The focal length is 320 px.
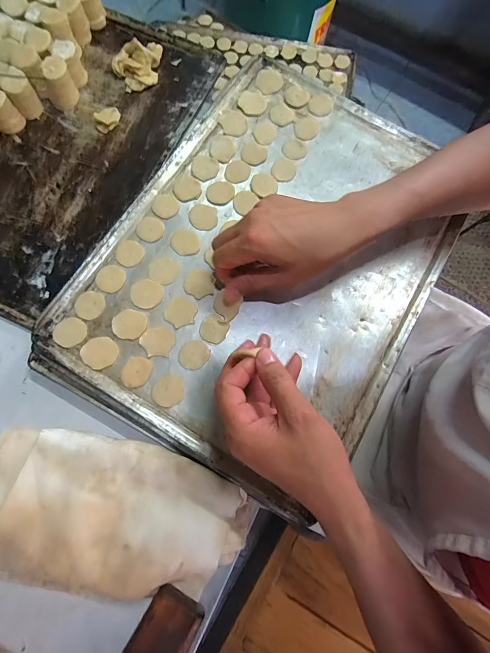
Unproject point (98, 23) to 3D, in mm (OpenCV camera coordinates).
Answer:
(-210, -434, 459)

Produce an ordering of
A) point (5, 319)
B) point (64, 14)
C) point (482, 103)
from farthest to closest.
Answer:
point (482, 103), point (64, 14), point (5, 319)

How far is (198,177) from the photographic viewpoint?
38.1 centimetres

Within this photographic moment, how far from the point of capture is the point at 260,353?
0.276 metres

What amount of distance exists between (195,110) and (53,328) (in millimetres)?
339

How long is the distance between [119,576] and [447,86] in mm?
2178

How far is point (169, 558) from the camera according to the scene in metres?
0.287

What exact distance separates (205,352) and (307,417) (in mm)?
140

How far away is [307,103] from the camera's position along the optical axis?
0.413 metres

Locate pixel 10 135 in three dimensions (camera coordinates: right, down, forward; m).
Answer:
(-0.307, -0.250, 0.420)

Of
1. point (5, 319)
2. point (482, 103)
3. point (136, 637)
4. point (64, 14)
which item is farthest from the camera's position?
point (482, 103)

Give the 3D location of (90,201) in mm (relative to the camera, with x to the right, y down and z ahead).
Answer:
(-195, -158, 406)

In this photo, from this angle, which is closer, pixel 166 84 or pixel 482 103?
pixel 166 84

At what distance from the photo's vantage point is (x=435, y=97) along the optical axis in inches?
61.23

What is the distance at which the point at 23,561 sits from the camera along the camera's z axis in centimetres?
28.4

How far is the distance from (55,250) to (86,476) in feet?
0.854

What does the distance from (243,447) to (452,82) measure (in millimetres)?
2084

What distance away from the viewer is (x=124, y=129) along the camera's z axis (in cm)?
43.1

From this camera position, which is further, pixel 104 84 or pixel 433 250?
pixel 104 84

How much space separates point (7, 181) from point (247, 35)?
61.9 cm

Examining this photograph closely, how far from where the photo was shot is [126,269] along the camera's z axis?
34.8 centimetres

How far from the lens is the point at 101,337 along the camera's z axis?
1.085 feet

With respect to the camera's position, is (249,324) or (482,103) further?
(482,103)
